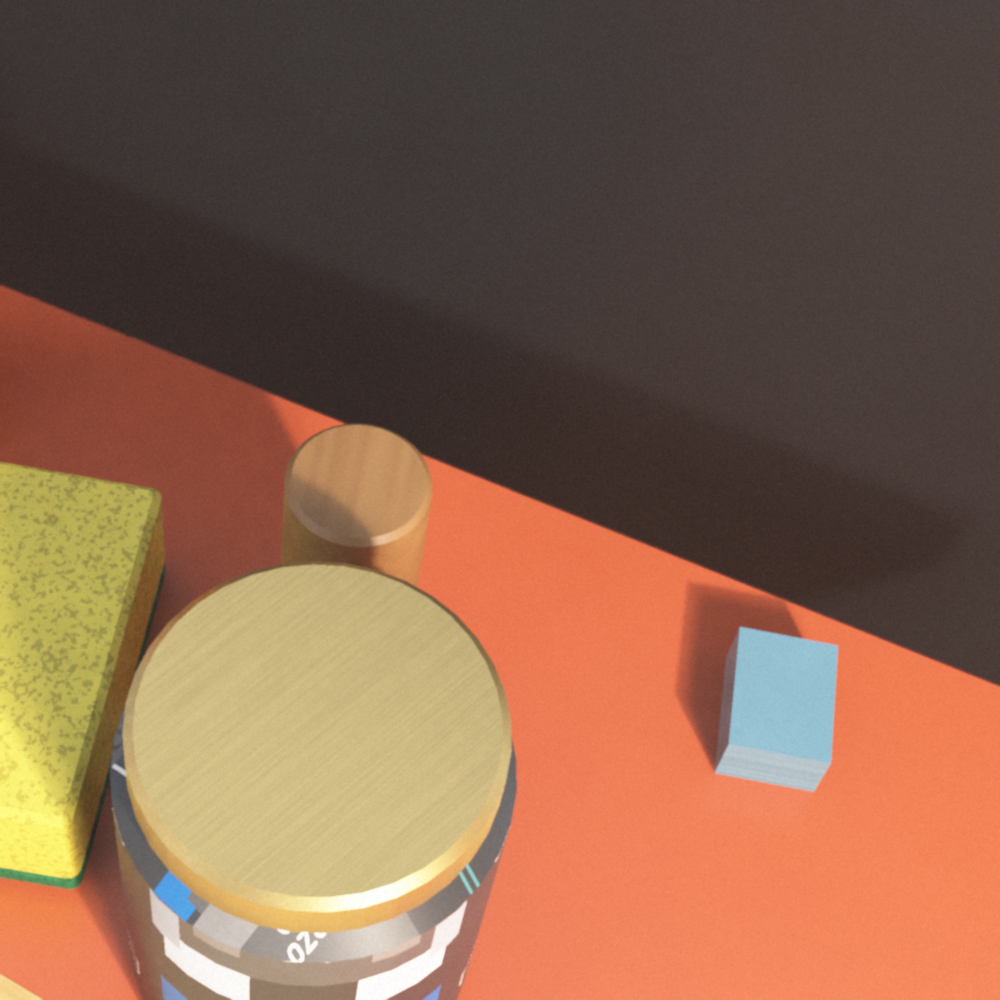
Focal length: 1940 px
the jar at (311, 792) depth estimate (inches) = 14.6
closer to viewer point (179, 717) vs the block at (777, 709) = point (179, 717)
camera range to point (232, 714) (inches) = 14.8
measured depth of point (20, 563) (inches) = 18.8
Euclidean point (179, 717)–the block at (777, 709) (inches) = 7.4
